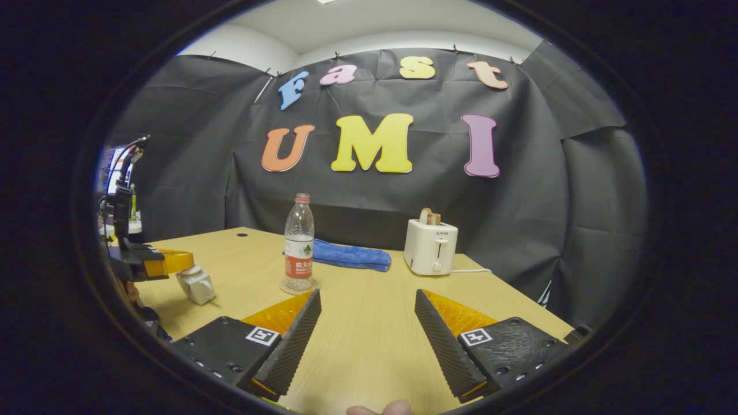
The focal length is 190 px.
> Quick one: depth of point (471,246)? Answer in cm. Reply in plain English.
63.1 centimetres or so.
> Point (508,113) from point (471,246), distance? Answer in cm. Reply in plain English.
About 69.1 centimetres.
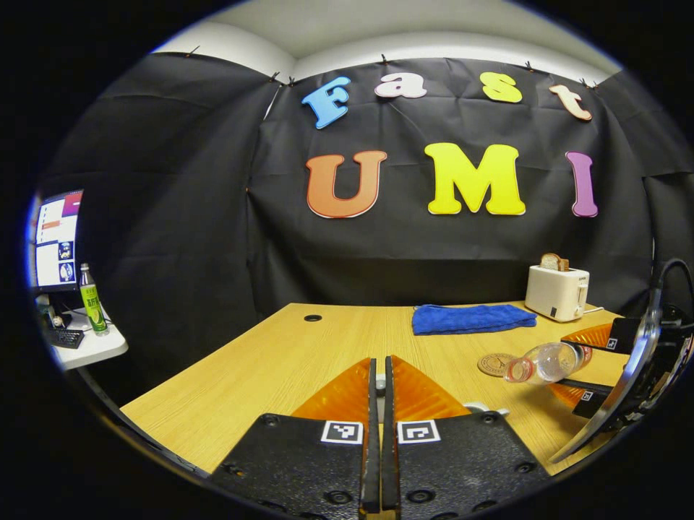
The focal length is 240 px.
> Quick one: depth of point (270,300)? Answer in cm. Reply in plain English.
90.6 centimetres or so.
> The white toaster at (557,291) from the round brown coaster at (493,363), distance? Answer in cm. Reply in plain English.
About 33.8 centimetres.
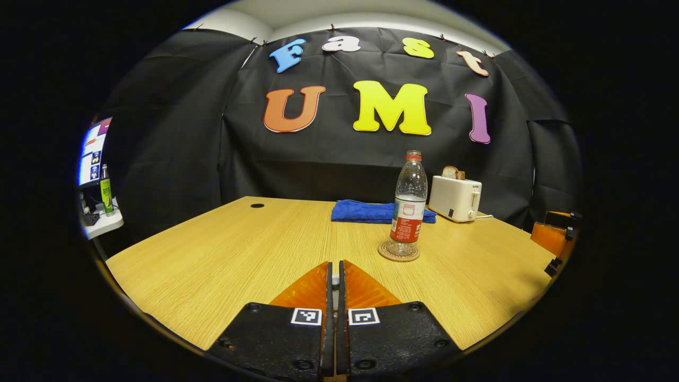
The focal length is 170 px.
> Quick one: depth of the white toaster at (455,198)? Answer in cm. Reply in plain English.
46.7 centimetres or so.
> The wooden table at (212,254) from the folded blue towel at (366,210), distance? Answer in cm. Reply in plain English.
About 44.7 centimetres.
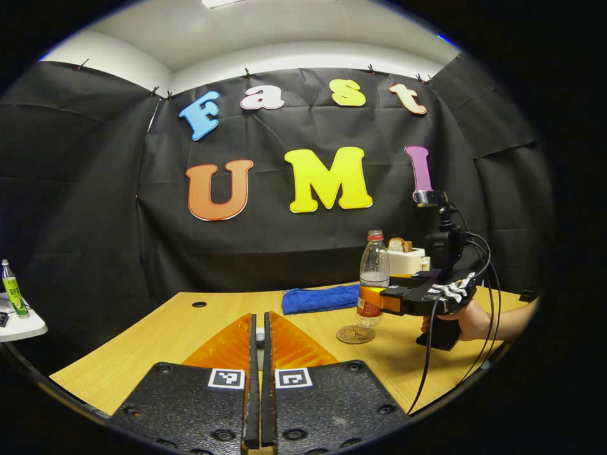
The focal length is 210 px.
> Quick one: depth of the blue cloth at (318,298)? Answer in cm. Reply in plain English.
61.6 centimetres or so.
> The toaster at (404,259) from the coaster at (355,334), distance? Answer in cm. Reply in plain English.
About 34.3 centimetres.
